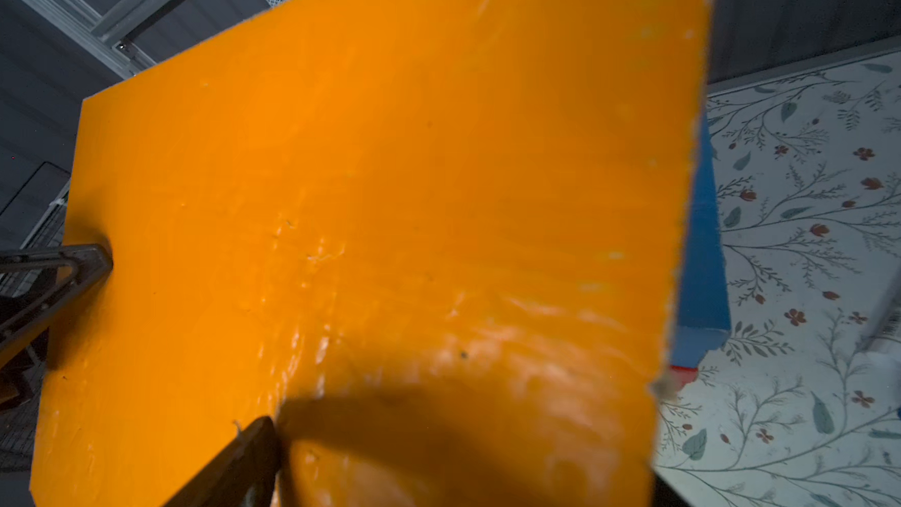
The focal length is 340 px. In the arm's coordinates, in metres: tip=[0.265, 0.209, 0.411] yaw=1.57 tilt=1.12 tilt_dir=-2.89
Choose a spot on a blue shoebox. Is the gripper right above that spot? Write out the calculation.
Blue shoebox: pixel (701, 259)
Spot straight below the gripper: (432, 437)
Gap right in the picture ≈ 0.119 m
Gap up in the picture ≈ 0.110 m
Picture right, in the arm's axes = (cos(yaw), sin(yaw)) = (cos(1.57), sin(1.57)) = (0.001, 1.000)
Picture up, in the arm's axes = (-sin(yaw), cos(yaw)) = (-1.000, 0.001)
Move = gap right * picture right + gap up * picture up = 0.119 * (0.001, 1.000) + 0.110 * (-1.000, 0.001) = (-0.110, 0.119) m
New position = tip + move = (0.265, 0.209) + (-0.110, 0.119) = (0.155, 0.328) m
Length of the move = sqrt((-0.110)^2 + 0.119^2) = 0.162 m
Lined up (within 0.02 m)? 0.162 >= 0.02, so no
